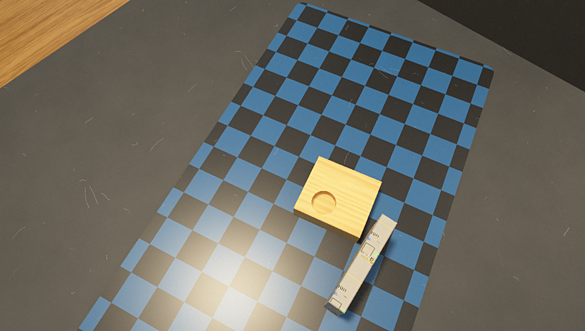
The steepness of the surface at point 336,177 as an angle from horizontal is 0°.
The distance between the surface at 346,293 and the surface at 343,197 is 10 cm.
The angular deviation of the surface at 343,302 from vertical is 90°.
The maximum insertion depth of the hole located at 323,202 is 1 cm.
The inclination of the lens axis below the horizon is 65°.
